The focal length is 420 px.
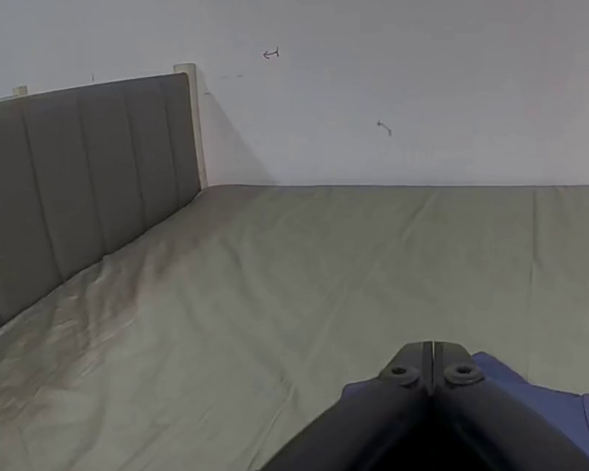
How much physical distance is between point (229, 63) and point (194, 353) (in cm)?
91.9

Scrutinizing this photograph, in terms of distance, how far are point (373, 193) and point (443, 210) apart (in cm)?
22.9

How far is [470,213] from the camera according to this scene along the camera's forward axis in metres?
0.896

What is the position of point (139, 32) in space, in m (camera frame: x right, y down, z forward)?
(-0.557, -0.629, 1.248)

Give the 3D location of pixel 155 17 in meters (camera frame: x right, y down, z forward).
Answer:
(-0.495, -0.664, 1.211)

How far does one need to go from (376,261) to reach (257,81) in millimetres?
715

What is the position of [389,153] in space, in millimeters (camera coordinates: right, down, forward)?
(269, -235, 1152)

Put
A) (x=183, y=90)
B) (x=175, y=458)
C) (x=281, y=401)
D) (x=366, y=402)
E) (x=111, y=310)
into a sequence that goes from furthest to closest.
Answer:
(x=183, y=90)
(x=111, y=310)
(x=281, y=401)
(x=175, y=458)
(x=366, y=402)

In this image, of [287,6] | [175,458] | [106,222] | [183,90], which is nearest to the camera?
[175,458]

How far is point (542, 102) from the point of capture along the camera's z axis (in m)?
0.953

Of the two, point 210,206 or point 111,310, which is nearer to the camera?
point 111,310

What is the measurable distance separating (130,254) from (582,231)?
95.9cm

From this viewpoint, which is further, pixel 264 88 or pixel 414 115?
pixel 264 88

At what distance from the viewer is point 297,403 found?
0.458 metres

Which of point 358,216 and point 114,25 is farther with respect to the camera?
point 114,25

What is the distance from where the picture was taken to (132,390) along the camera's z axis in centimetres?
49.9

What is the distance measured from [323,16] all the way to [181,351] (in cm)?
93.1

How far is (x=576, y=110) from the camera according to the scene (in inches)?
36.57

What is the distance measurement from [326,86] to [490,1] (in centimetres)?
52.3

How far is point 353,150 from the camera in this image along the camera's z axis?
1.183m

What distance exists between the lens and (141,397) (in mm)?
486

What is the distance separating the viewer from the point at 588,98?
0.902 m

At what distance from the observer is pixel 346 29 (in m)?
1.050
